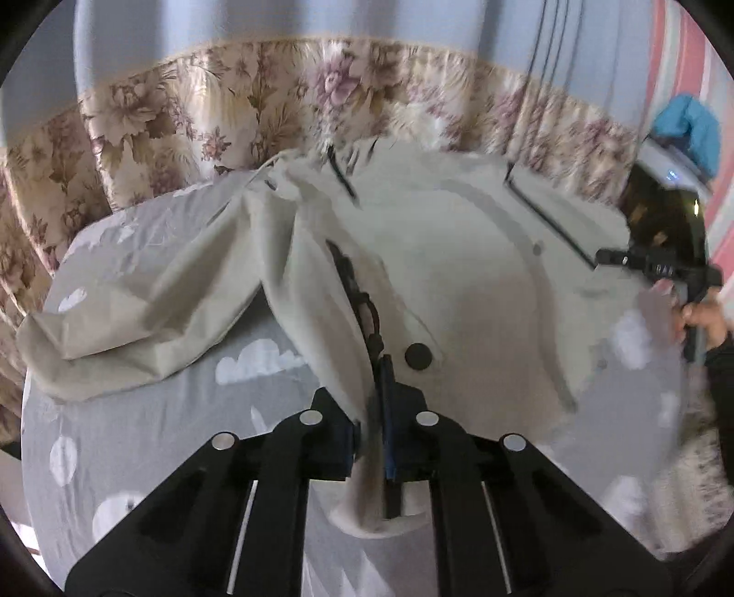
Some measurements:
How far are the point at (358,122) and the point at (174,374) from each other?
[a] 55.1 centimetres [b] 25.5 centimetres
a
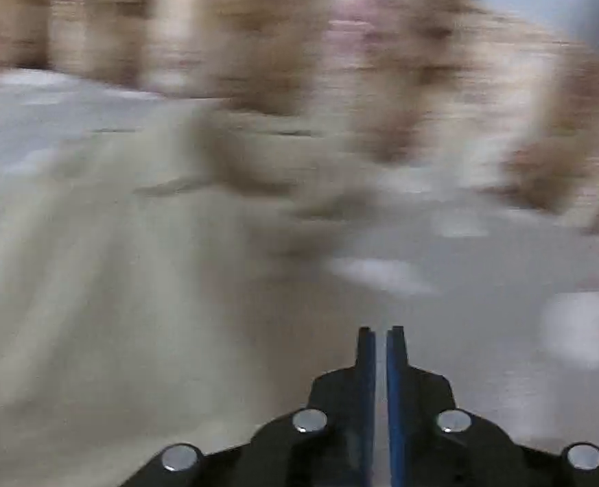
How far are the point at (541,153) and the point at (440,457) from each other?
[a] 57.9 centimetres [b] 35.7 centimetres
a
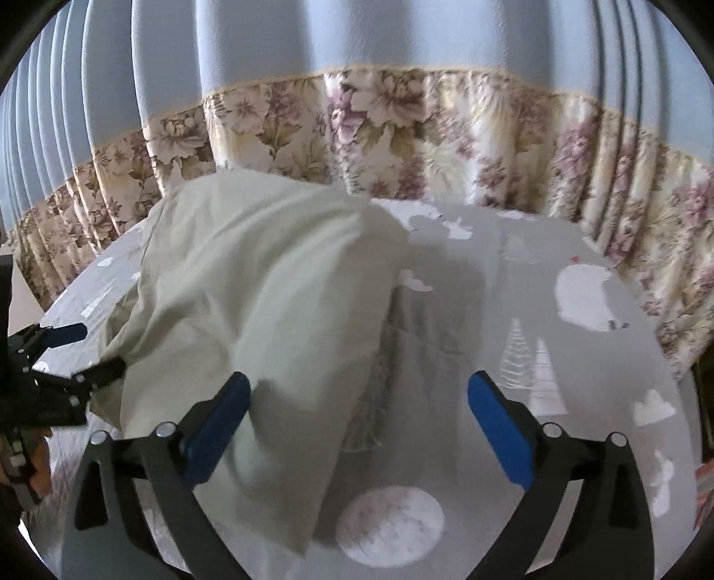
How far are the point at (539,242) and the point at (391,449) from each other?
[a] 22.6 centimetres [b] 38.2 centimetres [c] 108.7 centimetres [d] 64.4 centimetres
b
